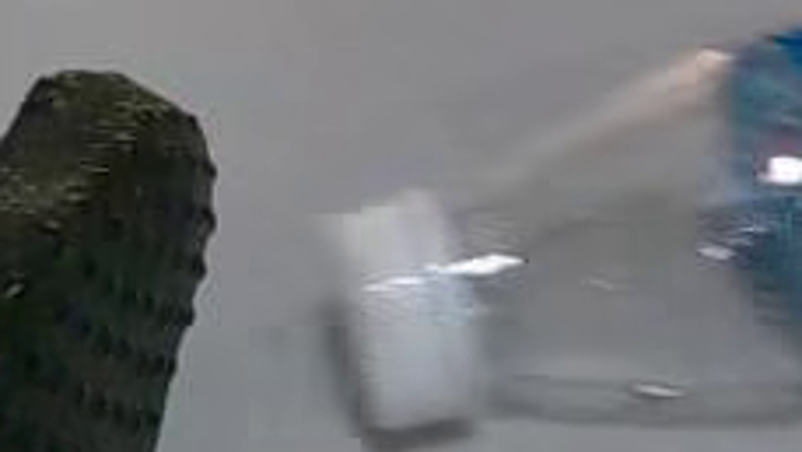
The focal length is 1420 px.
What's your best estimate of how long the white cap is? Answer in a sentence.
The length of the white cap is about 3.0 centimetres.
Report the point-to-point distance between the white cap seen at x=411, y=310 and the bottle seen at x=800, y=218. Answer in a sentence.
The Euclidean distance from the white cap seen at x=411, y=310 to the bottle seen at x=800, y=218 measures 5.3 centimetres.
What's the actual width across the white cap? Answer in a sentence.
The width across the white cap works out to 1.6 centimetres.
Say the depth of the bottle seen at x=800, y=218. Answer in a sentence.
In camera coordinates, the bottle seen at x=800, y=218 has a depth of 18.9 centimetres.
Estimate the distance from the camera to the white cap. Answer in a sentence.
The scene depth at the white cap is 18.3 centimetres.
